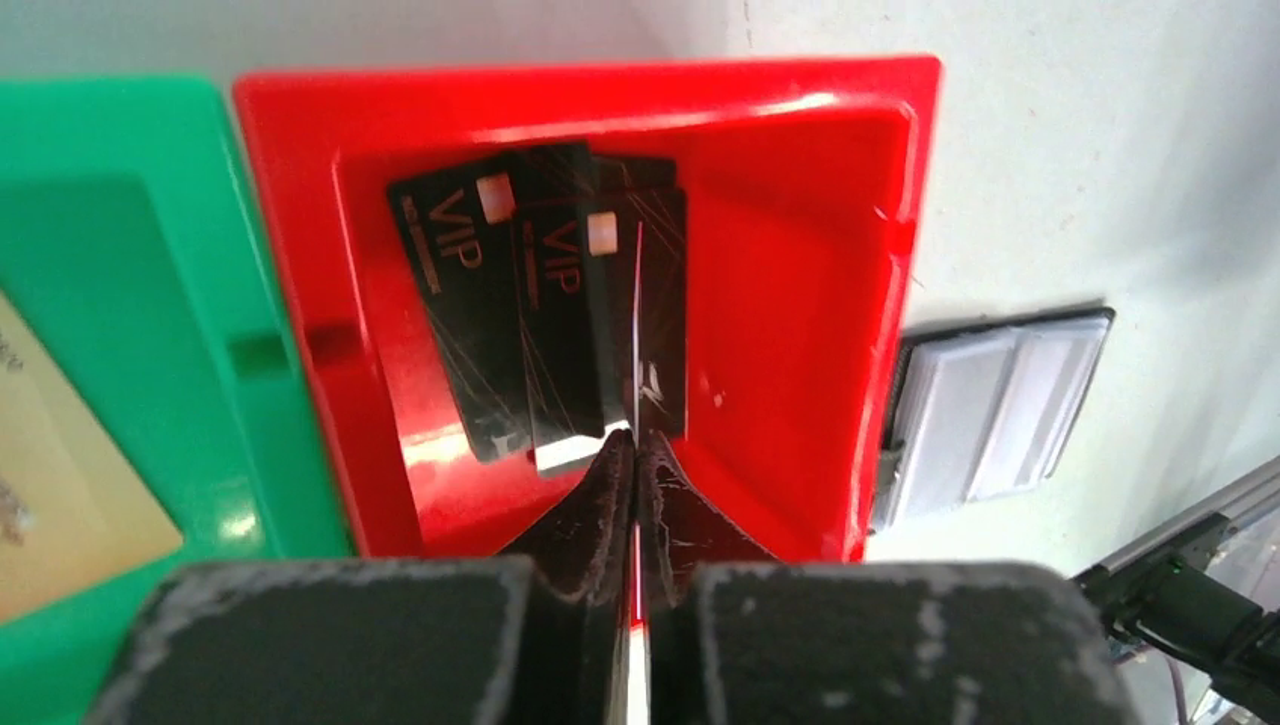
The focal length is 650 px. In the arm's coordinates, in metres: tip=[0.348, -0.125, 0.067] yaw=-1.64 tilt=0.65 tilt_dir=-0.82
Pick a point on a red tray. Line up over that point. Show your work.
Red tray: at (775, 401)
Going straight down, the gripper lands at: (554, 358)
Error right in the image: about 0.050 m
Error up in the image: about -0.007 m
Image right, in the arm's axes = (cos(yaw), sin(yaw)) = (cos(-1.64), sin(-1.64)) = (-0.069, -0.998)
Image up, in the arm's axes = (-sin(yaw), cos(yaw)) = (0.998, -0.069)
Move = error right * image right + error up * image up = 0.050 * (-0.069, -0.998) + (-0.007) * (0.998, -0.069) = (-0.010, -0.049) m
Target = tip + move = (0.348, -0.125) + (-0.010, -0.049) = (0.338, -0.174) m
Length of the move = sqrt((-0.010)^2 + (-0.049)^2) = 0.050 m
Lined up already (within 0.02 m)? 0.050 >= 0.02, so no
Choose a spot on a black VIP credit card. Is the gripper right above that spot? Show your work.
Black VIP credit card: at (455, 204)
Going straight down, the gripper lands at: (554, 358)
Error right in the image: about -0.023 m
Error up in the image: about 0.048 m
Image right, in the arm's axes = (cos(yaw), sin(yaw)) = (cos(-1.64), sin(-1.64)) = (-0.069, -0.998)
Image up, in the arm's axes = (-sin(yaw), cos(yaw)) = (0.998, -0.069)
Move = error right * image right + error up * image up = -0.023 * (-0.069, -0.998) + 0.048 * (0.998, -0.069) = (0.049, 0.020) m
Target = tip + move = (0.348, -0.125) + (0.049, 0.020) = (0.397, -0.105) m
Length of the move = sqrt(0.049^2 + 0.020^2) = 0.053 m
Lined up (within 0.02 m)? 0.053 >= 0.02, so no
